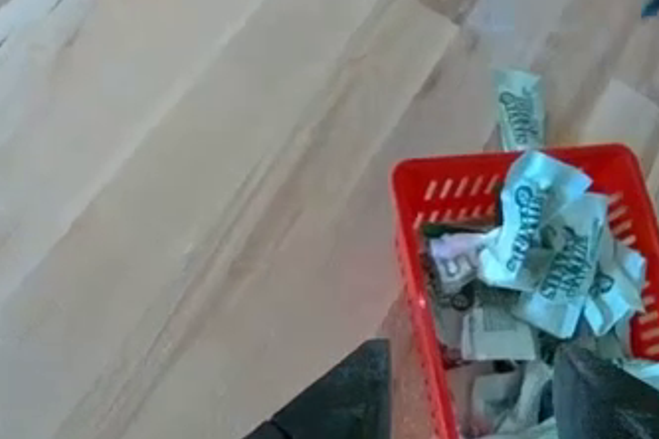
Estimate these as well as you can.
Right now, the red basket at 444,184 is 0.170 meters from the gripper tips.
